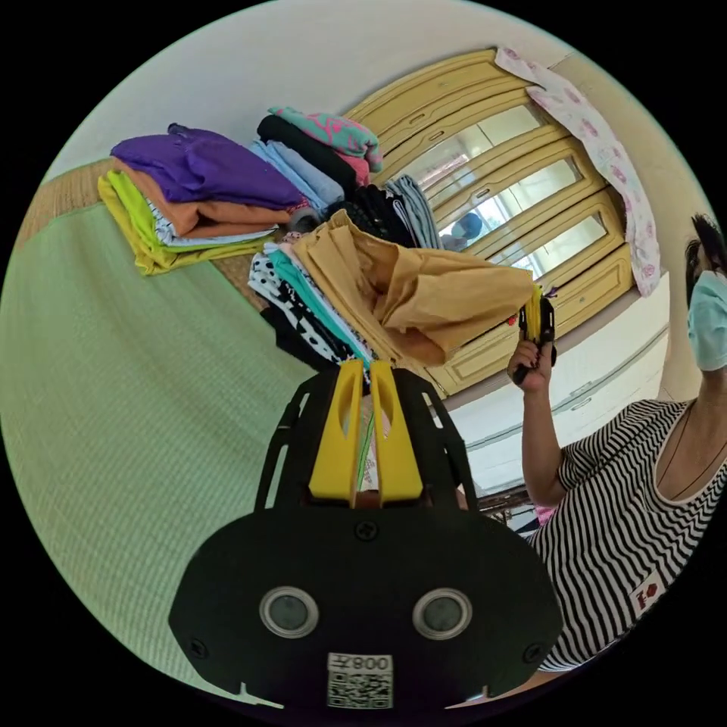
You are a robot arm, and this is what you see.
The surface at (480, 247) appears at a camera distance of 97.0 cm.
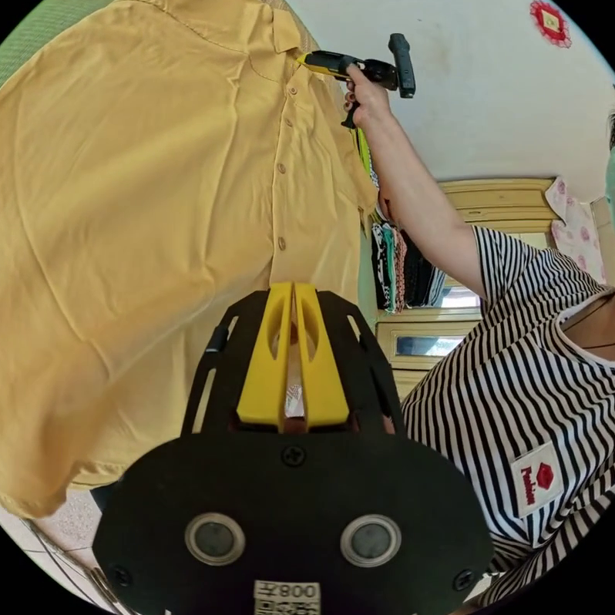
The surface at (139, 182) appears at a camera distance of 10.2 cm.
